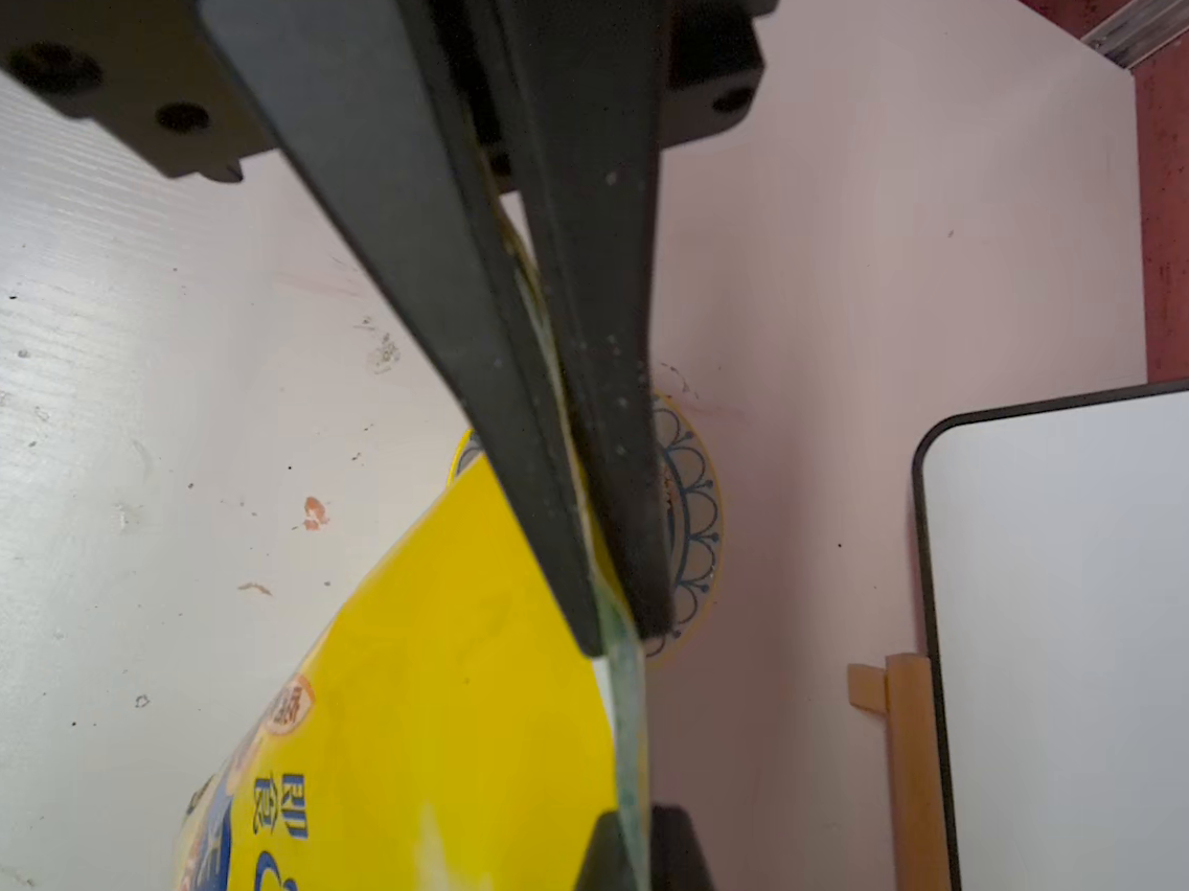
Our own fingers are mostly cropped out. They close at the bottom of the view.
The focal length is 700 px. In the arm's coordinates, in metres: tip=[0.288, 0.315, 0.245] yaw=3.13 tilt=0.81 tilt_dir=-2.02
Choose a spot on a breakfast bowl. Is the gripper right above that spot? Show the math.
Breakfast bowl: at (694, 507)
Going straight down, the gripper lands at: (413, 711)
Error right in the image ≈ 0.108 m
Error up in the image ≈ 0.083 m
Image right, in the arm's axes = (cos(yaw), sin(yaw)) = (cos(3.13), sin(3.13)) = (-1.000, 0.012)
Image up, in the arm's axes = (-sin(yaw), cos(yaw)) = (-0.012, -1.000)
Move = error right × image right + error up × image up = 0.108 × (-1.000, 0.012) + 0.083 × (-0.012, -1.000) = (-0.109, -0.082) m
Goal = tip + move = (0.288, 0.315) + (-0.109, -0.082) = (0.179, 0.233) m
Length of the move = √((-0.109)² + (-0.082)²) = 0.136 m
Lined up (within 0.02 m)? 0.136 ≥ 0.02, so no
